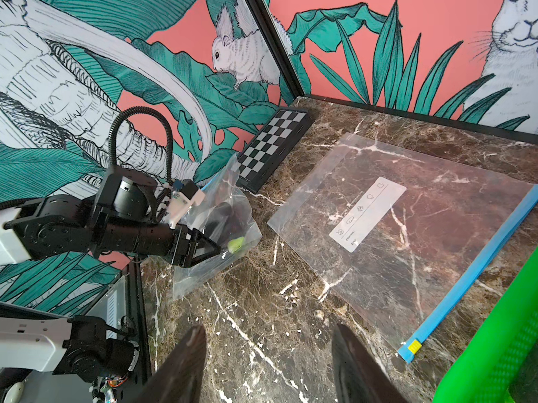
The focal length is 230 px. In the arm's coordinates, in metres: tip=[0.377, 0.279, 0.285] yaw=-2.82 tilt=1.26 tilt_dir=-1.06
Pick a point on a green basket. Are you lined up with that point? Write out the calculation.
Green basket: at (475, 378)
Where the gripper would land, going straight down: (380, 398)
Gap right in the image ≈ 0.086 m
Gap up in the image ≈ 0.002 m
Image right, in the arm's axes = (cos(yaw), sin(yaw)) = (cos(-2.82), sin(-2.82)) = (-0.949, -0.316)
Image up, in the arm's axes = (-sin(yaw), cos(yaw)) = (0.316, -0.949)
Move = gap right × image right + gap up × image up = 0.086 × (-0.949, -0.316) + 0.002 × (0.316, -0.949) = (-0.081, -0.029) m
Target = tip + move = (0.377, 0.279) + (-0.081, -0.029) = (0.296, 0.250) m
Length of the move = √((-0.081)² + (-0.029)²) = 0.086 m
Lined up (within 0.02 m)? 0.086 ≥ 0.02, so no
